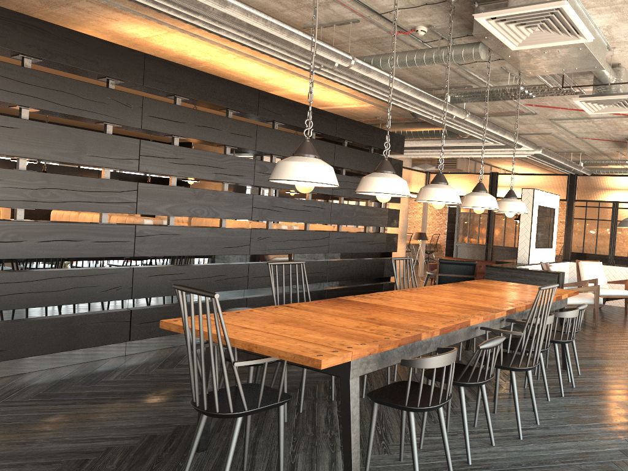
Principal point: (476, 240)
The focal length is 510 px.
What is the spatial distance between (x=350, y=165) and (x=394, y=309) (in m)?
4.00

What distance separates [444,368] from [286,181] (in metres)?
1.34

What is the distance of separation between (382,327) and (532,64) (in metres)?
2.83

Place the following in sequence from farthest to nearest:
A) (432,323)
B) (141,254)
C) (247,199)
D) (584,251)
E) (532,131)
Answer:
(584,251) > (532,131) > (247,199) > (141,254) > (432,323)

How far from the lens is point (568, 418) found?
3.84 meters

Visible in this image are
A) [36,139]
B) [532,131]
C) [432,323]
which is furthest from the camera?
[532,131]

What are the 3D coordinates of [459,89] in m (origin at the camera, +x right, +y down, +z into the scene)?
(-0.20, -1.71, 5.77)

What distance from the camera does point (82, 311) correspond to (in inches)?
171

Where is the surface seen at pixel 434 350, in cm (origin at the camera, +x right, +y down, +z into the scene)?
(-24, 65, 302)

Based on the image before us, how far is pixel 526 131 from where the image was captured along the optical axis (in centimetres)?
883

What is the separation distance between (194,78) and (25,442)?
11.3 ft

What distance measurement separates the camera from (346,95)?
7.11 metres

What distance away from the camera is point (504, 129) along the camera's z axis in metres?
7.17

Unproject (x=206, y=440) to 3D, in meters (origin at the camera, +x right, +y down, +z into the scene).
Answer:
(-1.54, 1.15, 2.93)

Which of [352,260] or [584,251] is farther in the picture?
[584,251]

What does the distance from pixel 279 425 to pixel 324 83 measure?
199 inches

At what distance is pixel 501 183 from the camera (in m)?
12.3

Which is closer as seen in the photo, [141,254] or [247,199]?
[141,254]

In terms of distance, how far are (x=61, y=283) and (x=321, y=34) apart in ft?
9.80

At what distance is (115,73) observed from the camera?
14.3ft

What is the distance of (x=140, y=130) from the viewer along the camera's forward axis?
4.74 meters

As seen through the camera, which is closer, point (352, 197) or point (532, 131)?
point (352, 197)

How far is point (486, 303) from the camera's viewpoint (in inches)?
159
